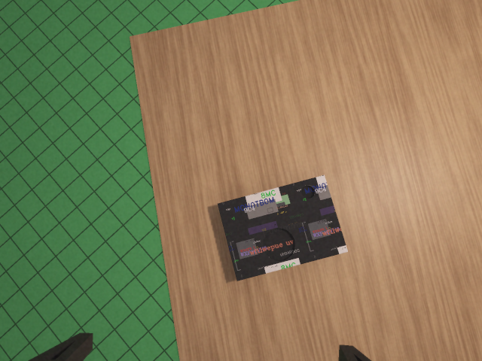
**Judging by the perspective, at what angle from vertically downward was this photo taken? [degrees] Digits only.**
8

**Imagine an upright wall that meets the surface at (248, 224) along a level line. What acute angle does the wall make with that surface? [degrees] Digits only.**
90

